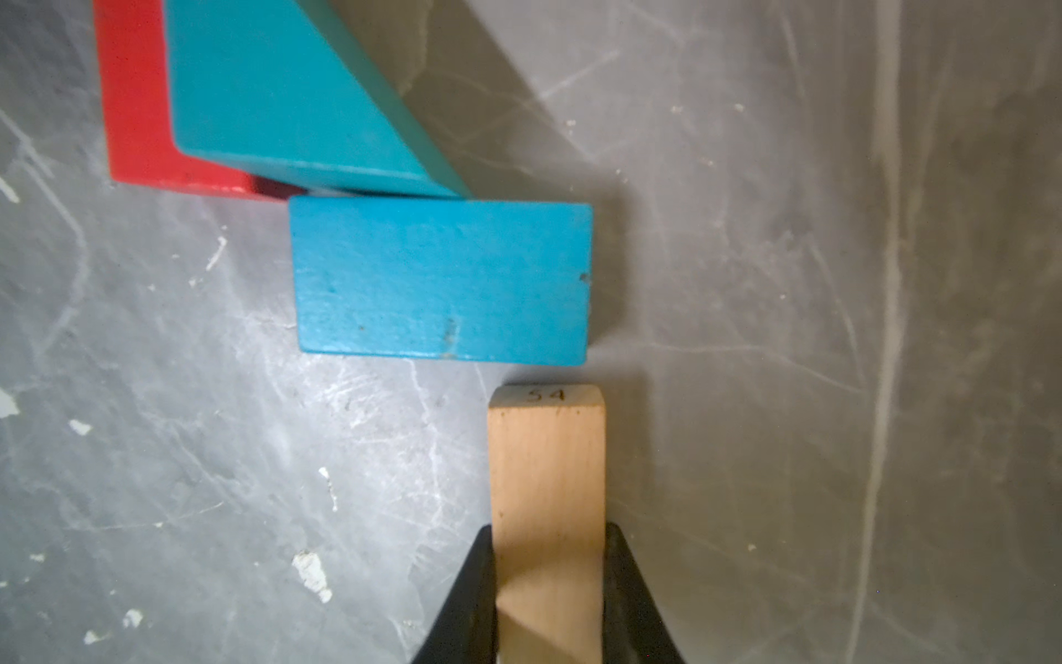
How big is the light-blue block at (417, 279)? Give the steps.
Physical span ≈ 5.8 cm
Edge pixels: (294, 275), (589, 285)
Span in pixels = √((589 − 294)² + (285 − 275)²) = 295 px
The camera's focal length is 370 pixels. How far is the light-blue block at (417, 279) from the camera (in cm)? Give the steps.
Depth = focal length × physical span ÷ span in pixels = 370 × 5.8 ÷ 295 = 7.3 cm
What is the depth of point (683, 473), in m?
0.092
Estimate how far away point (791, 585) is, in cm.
9.6
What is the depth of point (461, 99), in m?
0.080
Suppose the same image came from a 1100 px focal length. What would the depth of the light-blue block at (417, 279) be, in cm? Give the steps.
Depth = focal length × physical span ÷ span in pixels = 1100 × 5.8 ÷ 295 = 21.6 cm
